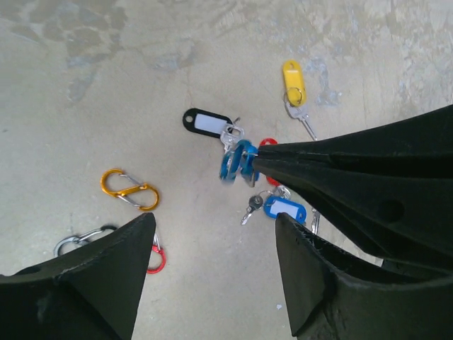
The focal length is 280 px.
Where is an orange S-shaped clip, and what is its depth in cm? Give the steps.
Position in the image: (122, 194)
Edges: (102, 176), (158, 203)
Size in the image = sqrt((158 - 102)**2 + (203 - 176)**2) = 62 px
Actual size ~ 5.2 cm
Depth = focal length * actual size / size in the image = 280 * 5.2 / 62 = 23.5 cm
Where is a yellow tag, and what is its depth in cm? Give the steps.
Position in the image: (296, 93)
Edges: (290, 60), (298, 106)
Size in the image = sqrt((298 - 290)**2 + (106 - 60)**2) = 47 px
Actual size ~ 4.9 cm
Depth = focal length * actual size / size in the image = 280 * 4.9 / 47 = 29.2 cm
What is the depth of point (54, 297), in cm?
6.2
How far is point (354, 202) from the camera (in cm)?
9.7
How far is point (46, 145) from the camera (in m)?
0.22
